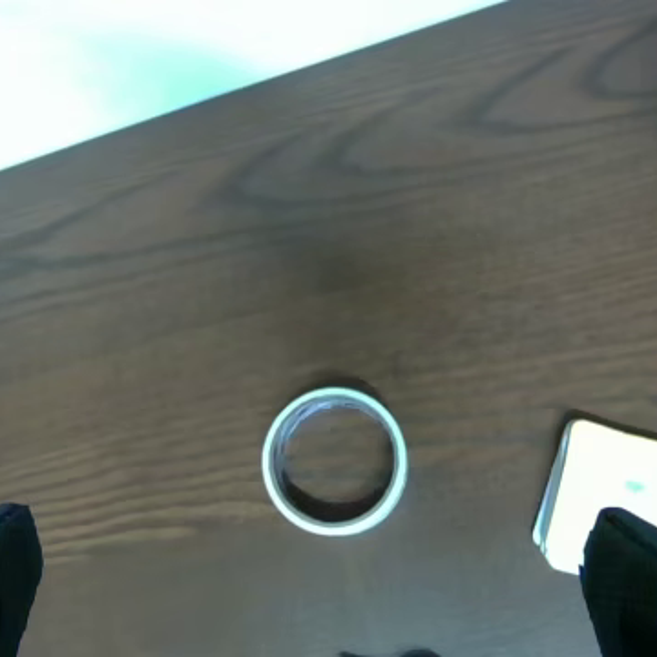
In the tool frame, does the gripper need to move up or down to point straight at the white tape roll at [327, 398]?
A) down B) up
A
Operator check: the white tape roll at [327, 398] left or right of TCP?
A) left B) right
B
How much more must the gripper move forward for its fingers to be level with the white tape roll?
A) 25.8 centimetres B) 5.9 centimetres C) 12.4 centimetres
A
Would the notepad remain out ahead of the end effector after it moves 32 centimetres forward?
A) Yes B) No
B
